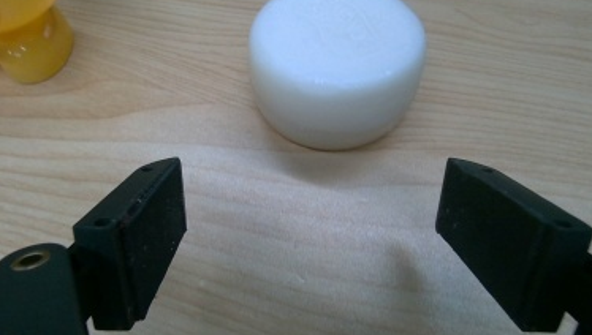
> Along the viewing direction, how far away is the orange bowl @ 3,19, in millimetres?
About 131 millimetres.
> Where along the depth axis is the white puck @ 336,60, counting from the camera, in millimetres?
Close to 113 millimetres.
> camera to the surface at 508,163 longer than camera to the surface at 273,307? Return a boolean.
true
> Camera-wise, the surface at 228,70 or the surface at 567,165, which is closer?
Looks like the surface at 567,165.
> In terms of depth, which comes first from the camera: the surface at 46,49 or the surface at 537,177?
It's the surface at 537,177.
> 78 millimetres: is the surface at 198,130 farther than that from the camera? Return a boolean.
true
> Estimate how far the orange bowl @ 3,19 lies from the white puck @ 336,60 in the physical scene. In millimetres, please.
133 millimetres or so.
